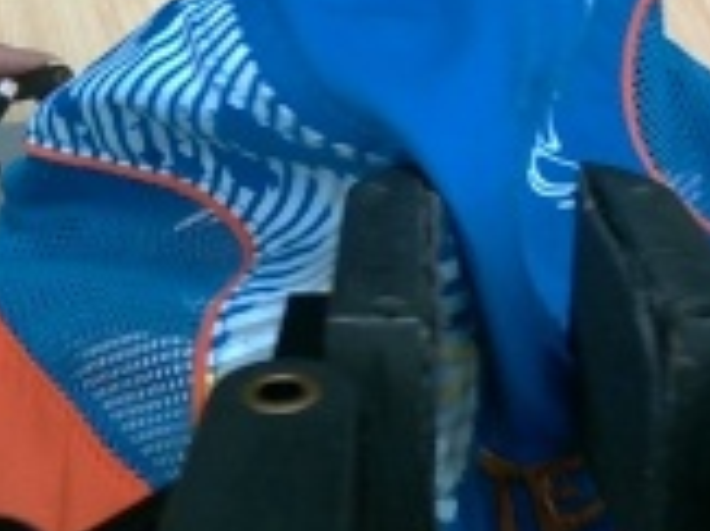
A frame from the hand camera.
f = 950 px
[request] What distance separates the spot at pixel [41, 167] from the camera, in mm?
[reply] It's about 177 millimeters away.
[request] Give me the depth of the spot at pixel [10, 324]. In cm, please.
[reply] Looks like 17.0 centimeters.
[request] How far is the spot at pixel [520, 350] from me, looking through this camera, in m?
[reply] 0.095 meters or so.
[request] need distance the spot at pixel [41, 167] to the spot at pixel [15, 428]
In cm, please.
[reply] The distance is about 4.6 centimeters.
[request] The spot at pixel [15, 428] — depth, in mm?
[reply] Close to 167 millimeters.
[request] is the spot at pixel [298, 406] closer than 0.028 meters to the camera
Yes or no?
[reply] no
